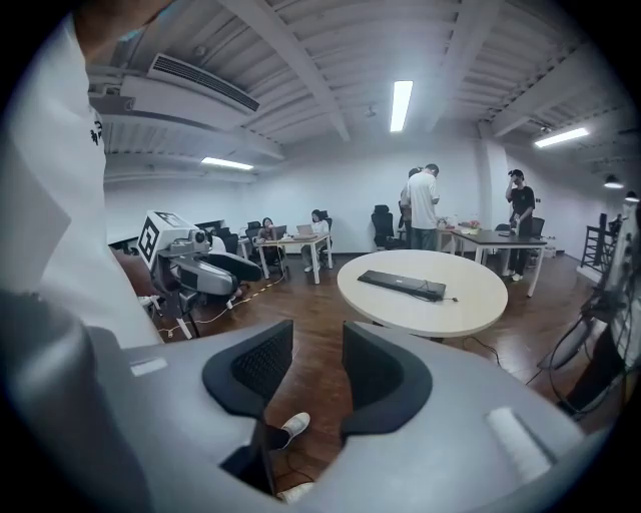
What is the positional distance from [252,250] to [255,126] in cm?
238.0

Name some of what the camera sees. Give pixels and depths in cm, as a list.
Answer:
- keyboard (402, 285): 65.3 cm

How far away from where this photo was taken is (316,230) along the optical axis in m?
3.005

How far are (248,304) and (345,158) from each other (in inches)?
127.93

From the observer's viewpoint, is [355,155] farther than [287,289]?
Yes

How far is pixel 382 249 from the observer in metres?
2.912

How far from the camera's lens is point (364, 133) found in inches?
102.26

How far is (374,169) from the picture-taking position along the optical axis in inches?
109.30

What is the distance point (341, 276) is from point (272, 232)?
1854 mm

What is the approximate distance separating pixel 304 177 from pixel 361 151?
1363 mm

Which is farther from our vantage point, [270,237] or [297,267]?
[297,267]

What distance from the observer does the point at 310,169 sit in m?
3.186

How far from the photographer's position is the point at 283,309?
1779 millimetres

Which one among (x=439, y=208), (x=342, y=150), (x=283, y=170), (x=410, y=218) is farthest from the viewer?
(x=283, y=170)

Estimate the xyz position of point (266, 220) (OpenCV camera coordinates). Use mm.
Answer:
(-1051, -621, 2817)

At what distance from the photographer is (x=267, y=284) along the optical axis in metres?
2.494

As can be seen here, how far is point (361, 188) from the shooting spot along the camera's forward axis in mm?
2969

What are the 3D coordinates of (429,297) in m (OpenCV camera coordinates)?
(0.452, 0.185, 0.541)
